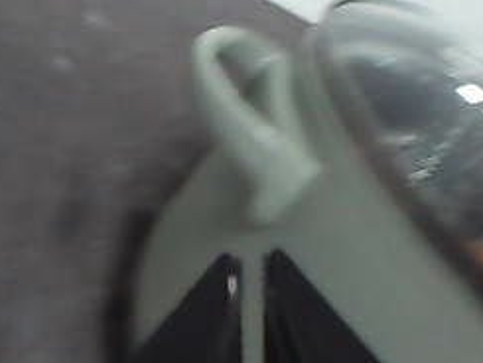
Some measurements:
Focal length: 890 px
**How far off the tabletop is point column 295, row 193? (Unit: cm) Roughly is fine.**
12 cm.

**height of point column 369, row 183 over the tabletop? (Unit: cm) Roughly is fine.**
14 cm.

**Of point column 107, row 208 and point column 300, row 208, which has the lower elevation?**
Point column 107, row 208.

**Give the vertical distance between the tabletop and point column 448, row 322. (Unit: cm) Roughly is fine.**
13 cm.

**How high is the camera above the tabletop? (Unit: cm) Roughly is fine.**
23 cm.

